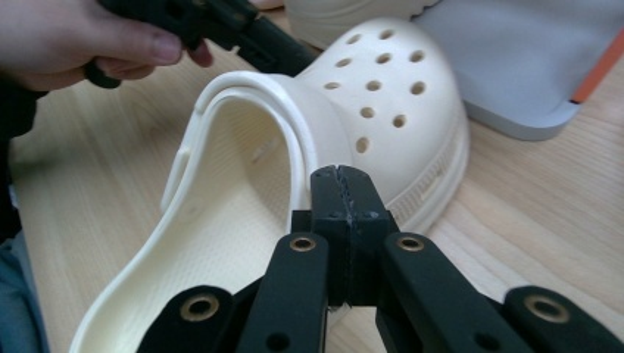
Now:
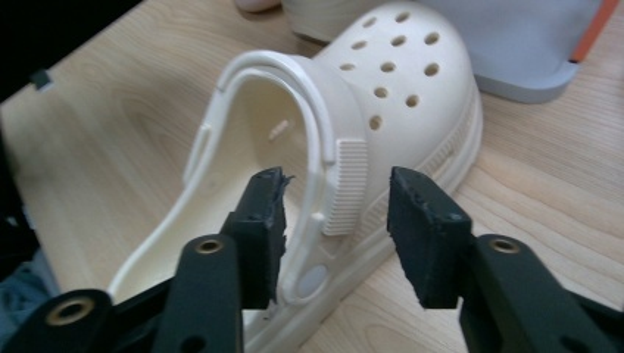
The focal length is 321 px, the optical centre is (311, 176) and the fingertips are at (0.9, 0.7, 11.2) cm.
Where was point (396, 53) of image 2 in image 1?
[382, 71]
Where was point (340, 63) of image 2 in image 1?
[325, 82]
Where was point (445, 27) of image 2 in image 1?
[430, 45]
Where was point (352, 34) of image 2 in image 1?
[337, 51]
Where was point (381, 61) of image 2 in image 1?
[367, 79]
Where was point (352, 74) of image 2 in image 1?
[337, 93]
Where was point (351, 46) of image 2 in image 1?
[335, 63]
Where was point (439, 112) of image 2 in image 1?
[426, 133]
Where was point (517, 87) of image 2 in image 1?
[511, 122]
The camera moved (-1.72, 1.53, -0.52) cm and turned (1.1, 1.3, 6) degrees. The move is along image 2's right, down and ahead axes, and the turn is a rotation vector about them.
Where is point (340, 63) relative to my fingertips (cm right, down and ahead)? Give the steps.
Match in image 1: (325, 82)
Lens distortion: small
With the camera's turn undone = (325, 82) rotated by (-1.1, -1.3, -6) degrees = (308, 88)
Shift in x = 308 - 340 = -32 px
Pixels from centre = 308 - 311 = -3 px
Depth = (focal length × move right - pixels from centre × move ahead) / shift = (321 × (-1.72) - (-3) × (-0.52)) / (-32) = (-552.12 - 1.56) / (-32) = -553.68 / (-32) = 17.3 cm
Right of the camera = (x - centre x) × depth / focal length = (340 - 311) × 17.3 / 321 = 1.6 cm
Down from the camera = (y - centre y) × depth / focal length = (63 - 176) × 17.3 / 321 = -6.1 cm
From the fingertips = (right, down, depth) - fingertips = (1.6, -6.1, 17.3) - (0.9, 0.7, 11.2) = (0.7, -6.8, 6.1) cm
Is that point where the fingertips would close? no
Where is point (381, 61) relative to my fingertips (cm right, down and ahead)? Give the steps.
Match in image 1: (367, 79)
Lens distortion: small
With the camera's turn undone = (367, 79) rotated by (-1.1, -1.3, -6) degrees = (349, 81)
Shift in x = 349 - 381 = -32 px
Pixels from centre = 349 - 311 = 38 px
Depth = (focal length × move right - pixels from centre × move ahead) / shift = (321 × (-1.72) - 38 × (-0.52)) / (-32) = (-552.12 - (-19.76)) / (-32) = -532.36 / (-32) = 16.6 cm
Right of the camera = (x - centre x) × depth / focal length = (381 - 311) × 16.6 / 321 = 3.6 cm
Down from the camera = (y - centre y) × depth / focal length = (61 - 176) × 16.6 / 321 = -5.9 cm
From the fingertips = (right, down, depth) - fingertips = (3.6, -5.9, 16.6) - (0.9, 0.7, 11.2) = (2.7, -6.6, 5.4) cm
Is that point where the fingertips would close? no
